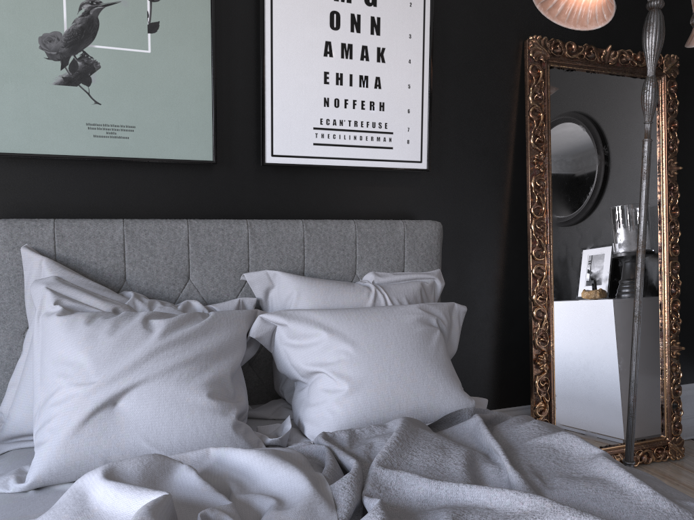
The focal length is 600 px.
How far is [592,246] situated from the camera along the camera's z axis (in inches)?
121

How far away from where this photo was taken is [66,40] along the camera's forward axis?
2173mm

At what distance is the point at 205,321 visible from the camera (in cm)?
194

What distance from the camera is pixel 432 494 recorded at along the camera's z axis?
4.42 ft

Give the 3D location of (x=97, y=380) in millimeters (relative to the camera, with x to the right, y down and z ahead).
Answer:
(-698, 305, 1683)

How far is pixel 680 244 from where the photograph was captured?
346 centimetres

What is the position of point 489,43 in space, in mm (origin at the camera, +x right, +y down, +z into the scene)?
(682, -1093, 2872)

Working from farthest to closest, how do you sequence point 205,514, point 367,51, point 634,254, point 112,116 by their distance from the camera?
point 634,254 > point 367,51 > point 112,116 > point 205,514

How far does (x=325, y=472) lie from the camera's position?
55.4 inches

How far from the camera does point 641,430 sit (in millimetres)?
3212

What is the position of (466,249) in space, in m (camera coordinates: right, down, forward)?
(0.58, -0.11, 2.94)

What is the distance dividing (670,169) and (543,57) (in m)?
0.99

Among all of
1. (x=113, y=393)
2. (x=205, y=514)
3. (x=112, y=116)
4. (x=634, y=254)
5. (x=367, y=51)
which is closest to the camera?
(x=205, y=514)

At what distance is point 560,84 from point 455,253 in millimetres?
1003

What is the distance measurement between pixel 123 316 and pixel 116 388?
0.90ft

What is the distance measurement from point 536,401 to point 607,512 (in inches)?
65.8

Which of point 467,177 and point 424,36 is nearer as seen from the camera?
point 424,36

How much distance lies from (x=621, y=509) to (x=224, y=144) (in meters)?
1.90

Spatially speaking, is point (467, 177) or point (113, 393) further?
point (467, 177)

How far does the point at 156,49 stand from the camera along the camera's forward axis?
229 cm

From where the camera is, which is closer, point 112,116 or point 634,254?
point 112,116

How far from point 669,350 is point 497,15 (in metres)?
1.98

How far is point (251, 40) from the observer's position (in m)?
2.46
